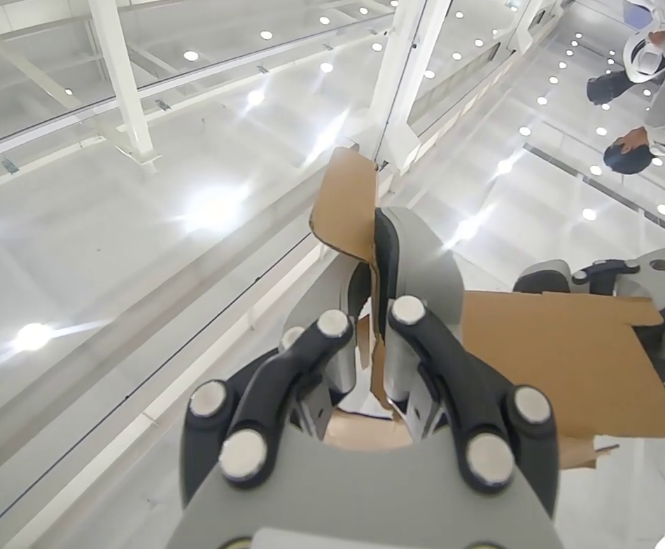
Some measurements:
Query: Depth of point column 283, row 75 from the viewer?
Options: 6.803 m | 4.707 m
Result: 4.707 m
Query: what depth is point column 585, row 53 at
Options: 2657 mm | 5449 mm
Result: 5449 mm
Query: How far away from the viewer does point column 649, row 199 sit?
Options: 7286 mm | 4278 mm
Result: 4278 mm
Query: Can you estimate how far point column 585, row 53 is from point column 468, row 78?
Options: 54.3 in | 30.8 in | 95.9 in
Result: 95.9 in
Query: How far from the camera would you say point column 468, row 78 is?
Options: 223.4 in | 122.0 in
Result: 223.4 in
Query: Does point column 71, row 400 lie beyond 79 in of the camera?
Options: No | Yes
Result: Yes
